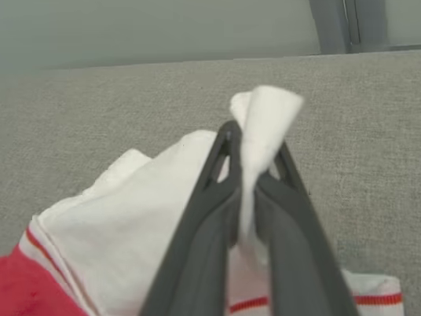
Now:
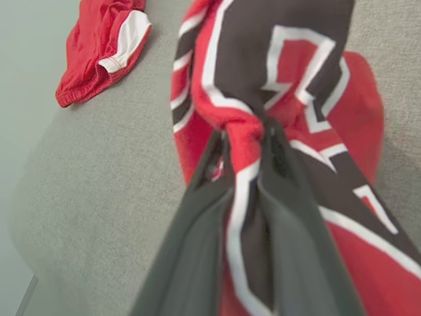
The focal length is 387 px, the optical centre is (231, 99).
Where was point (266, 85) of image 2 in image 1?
moved
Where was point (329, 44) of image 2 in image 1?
moved
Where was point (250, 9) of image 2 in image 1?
moved
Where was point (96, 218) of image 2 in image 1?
out of view
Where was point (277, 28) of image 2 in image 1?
moved
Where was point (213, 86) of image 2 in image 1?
moved
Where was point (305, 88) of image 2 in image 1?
moved
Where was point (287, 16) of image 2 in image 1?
moved
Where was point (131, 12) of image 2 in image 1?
out of view
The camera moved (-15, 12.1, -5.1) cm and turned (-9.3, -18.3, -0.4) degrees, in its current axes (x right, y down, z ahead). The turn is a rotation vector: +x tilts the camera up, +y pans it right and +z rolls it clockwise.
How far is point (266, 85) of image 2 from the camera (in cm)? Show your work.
In image 1: it moved, so can't triangulate
Depth by eye: about 8.9 cm
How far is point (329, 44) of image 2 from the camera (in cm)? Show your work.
In image 1: it moved, so can't triangulate
Depth by eye: about 9.1 cm
